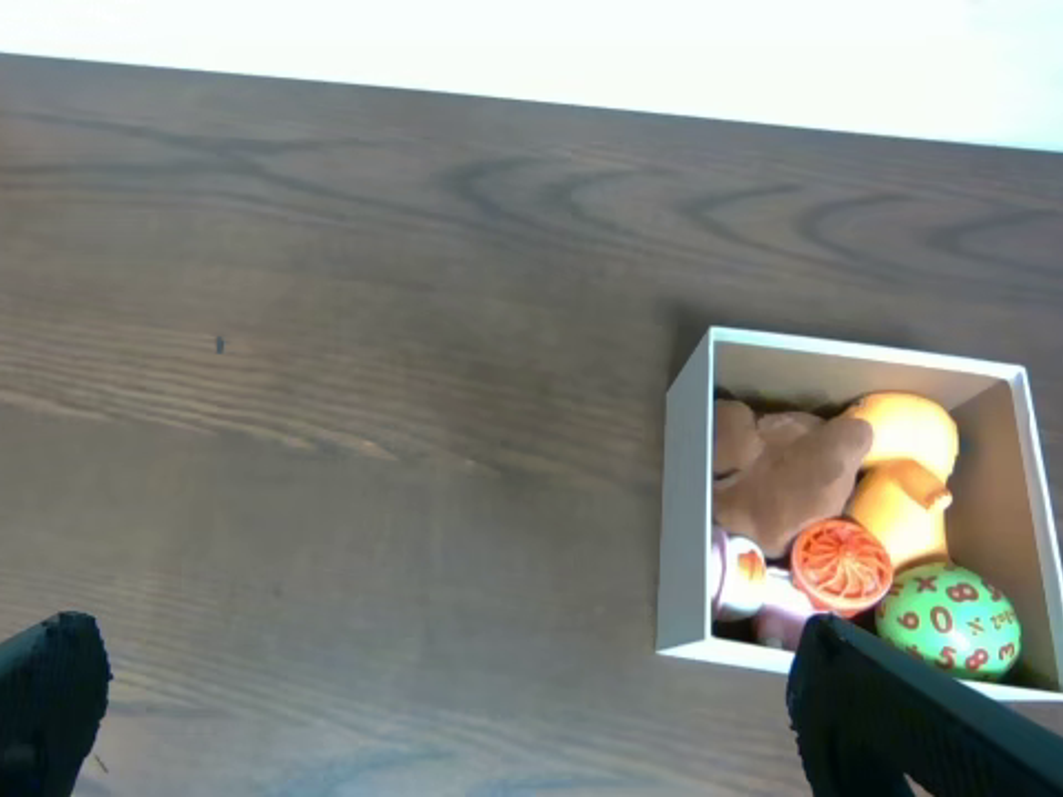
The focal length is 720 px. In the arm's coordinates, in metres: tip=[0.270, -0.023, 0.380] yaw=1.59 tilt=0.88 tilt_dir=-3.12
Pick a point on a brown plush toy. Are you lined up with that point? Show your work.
Brown plush toy: at (787, 463)
Where the gripper would land, going straight down: (434, 705)
Offset right in the image: about 0.208 m
Offset up in the image: about 0.130 m
Image right, in the arm's axes = (cos(yaw), sin(yaw)) = (cos(1.59), sin(1.59)) = (-0.019, 1.000)
Image up, in the arm's axes = (-sin(yaw), cos(yaw)) = (-1.000, -0.019)
Move = offset right * image right + offset up * image up = 0.208 * (-0.019, 1.000) + 0.130 * (-1.000, -0.019) = (-0.134, 0.206) m
New position = tip + move = (0.270, -0.023) + (-0.134, 0.206) = (0.136, 0.183) m
Distance to move = sqrt((-0.134)^2 + 0.206^2) = 0.246 m
Lined up (within 0.02 m)? 0.246 >= 0.02, so no
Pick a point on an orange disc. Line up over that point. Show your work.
Orange disc: at (840, 561)
Where the gripper would land, going straight down: (434, 705)
Offset right in the image: about 0.228 m
Offset up in the image: about 0.074 m
Image right, in the arm's axes = (cos(yaw), sin(yaw)) = (cos(1.59), sin(1.59)) = (-0.019, 1.000)
Image up, in the arm's axes = (-sin(yaw), cos(yaw)) = (-1.000, -0.019)
Move = offset right * image right + offset up * image up = 0.228 * (-0.019, 1.000) + 0.074 * (-1.000, -0.019) = (-0.078, 0.227) m
New position = tip + move = (0.270, -0.023) + (-0.078, 0.227) = (0.192, 0.204) m
Distance to move = sqrt((-0.078)^2 + 0.227^2) = 0.240 m
Lined up to begin with (within 0.02 m)? 0.240 >= 0.02, so no
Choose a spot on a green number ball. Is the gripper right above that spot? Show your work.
Green number ball: at (948, 618)
Where the gripper would land, going straight down: (434, 705)
Offset right in the image: about 0.269 m
Offset up in the image: about 0.040 m
Image right, in the arm's axes = (cos(yaw), sin(yaw)) = (cos(1.59), sin(1.59)) = (-0.019, 1.000)
Image up, in the arm's axes = (-sin(yaw), cos(yaw)) = (-1.000, -0.019)
Move = offset right * image right + offset up * image up = 0.269 * (-0.019, 1.000) + 0.040 * (-1.000, -0.019) = (-0.045, 0.268) m
New position = tip + move = (0.270, -0.023) + (-0.045, 0.268) = (0.225, 0.245) m
Distance to move = sqrt((-0.045)^2 + 0.268^2) = 0.272 m
Lined up (within 0.02 m)? 0.272 >= 0.02, so no
